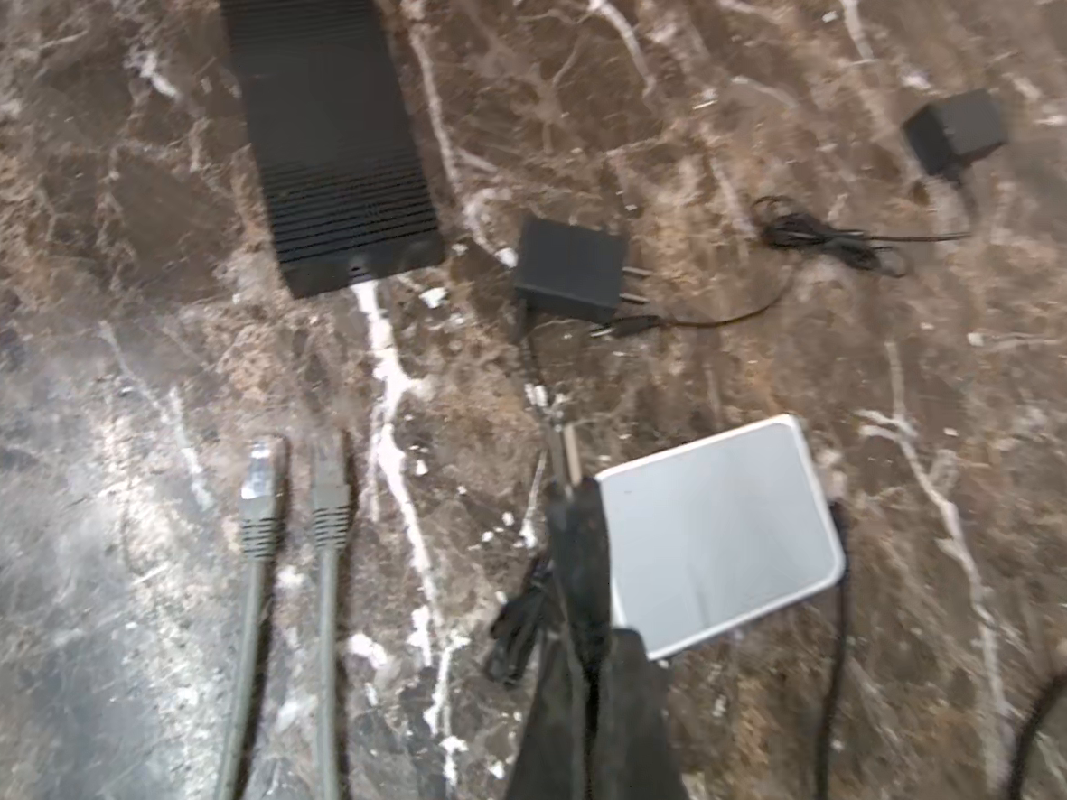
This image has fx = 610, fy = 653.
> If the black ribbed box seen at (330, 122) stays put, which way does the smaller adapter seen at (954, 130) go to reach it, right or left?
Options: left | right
left
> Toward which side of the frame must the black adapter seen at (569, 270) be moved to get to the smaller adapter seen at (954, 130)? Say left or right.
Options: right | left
right
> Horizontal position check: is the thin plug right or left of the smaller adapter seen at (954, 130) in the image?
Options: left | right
left
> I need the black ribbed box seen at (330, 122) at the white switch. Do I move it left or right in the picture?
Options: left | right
right
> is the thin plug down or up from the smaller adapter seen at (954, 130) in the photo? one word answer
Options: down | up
down
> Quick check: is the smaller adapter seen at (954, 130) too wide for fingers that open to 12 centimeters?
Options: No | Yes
No
